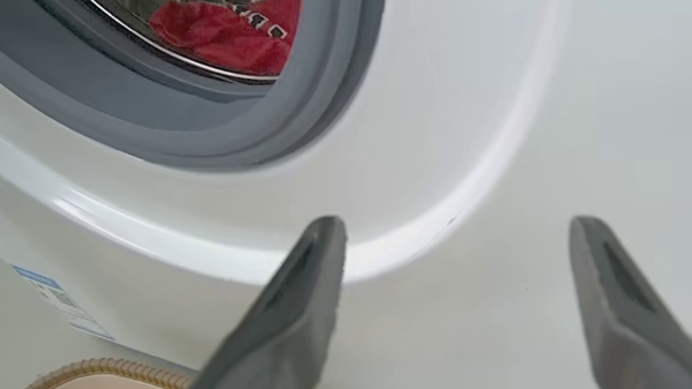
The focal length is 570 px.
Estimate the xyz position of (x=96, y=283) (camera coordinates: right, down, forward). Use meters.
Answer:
(-0.216, 0.078, 0.539)

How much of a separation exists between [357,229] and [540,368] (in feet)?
0.44

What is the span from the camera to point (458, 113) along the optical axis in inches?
9.40

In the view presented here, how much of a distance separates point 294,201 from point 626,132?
20.6cm

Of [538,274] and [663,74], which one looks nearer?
[663,74]

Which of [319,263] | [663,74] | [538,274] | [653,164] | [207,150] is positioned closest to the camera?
[319,263]

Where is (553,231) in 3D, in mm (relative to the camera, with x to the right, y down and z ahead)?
(89, 16, 232)

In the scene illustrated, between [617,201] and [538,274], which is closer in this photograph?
[617,201]

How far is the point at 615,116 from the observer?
0.18 metres

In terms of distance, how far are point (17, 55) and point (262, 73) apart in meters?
0.15

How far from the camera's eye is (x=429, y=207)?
28.1cm

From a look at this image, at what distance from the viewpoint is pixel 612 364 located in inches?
3.16

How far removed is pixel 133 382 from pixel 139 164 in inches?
7.41

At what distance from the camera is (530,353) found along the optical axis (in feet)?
1.01

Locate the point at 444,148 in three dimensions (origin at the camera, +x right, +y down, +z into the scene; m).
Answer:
(0.045, -0.021, 0.255)

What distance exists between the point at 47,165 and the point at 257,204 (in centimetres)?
18.6

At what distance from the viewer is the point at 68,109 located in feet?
1.28

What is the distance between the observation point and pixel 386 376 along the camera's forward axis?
0.41 metres

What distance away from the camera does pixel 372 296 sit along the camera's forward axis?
335 mm

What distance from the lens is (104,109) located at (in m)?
0.38

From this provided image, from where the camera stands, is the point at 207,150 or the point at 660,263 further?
the point at 207,150

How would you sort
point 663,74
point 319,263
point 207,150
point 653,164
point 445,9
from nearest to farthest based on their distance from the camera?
point 319,263 < point 663,74 < point 653,164 < point 445,9 < point 207,150

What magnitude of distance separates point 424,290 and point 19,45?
0.30m
